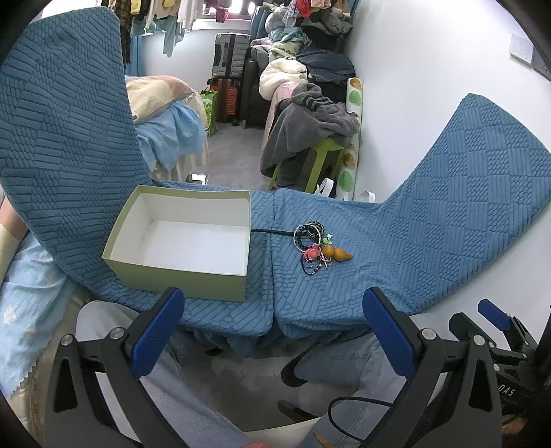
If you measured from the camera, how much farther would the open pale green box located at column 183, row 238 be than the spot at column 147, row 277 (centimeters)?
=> The difference in camera distance, the open pale green box located at column 183, row 238 minus the spot at column 147, row 277, is 14.4 cm.
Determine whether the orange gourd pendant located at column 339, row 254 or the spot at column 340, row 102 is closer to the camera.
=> Between the orange gourd pendant located at column 339, row 254 and the spot at column 340, row 102, the one more in the foreground is the orange gourd pendant located at column 339, row 254.
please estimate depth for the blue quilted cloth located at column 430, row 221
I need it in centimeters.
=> The depth of the blue quilted cloth located at column 430, row 221 is 43.5 cm.
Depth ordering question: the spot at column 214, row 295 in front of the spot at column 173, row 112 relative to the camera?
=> Yes.
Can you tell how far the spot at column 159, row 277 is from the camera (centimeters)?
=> In this image, the depth of the spot at column 159, row 277 is roughly 29.2 cm.
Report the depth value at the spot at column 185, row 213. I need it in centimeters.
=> From the lens, the spot at column 185, row 213 is about 43.6 cm away.
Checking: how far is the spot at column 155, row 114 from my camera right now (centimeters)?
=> The spot at column 155, row 114 is at a depth of 51.1 cm.
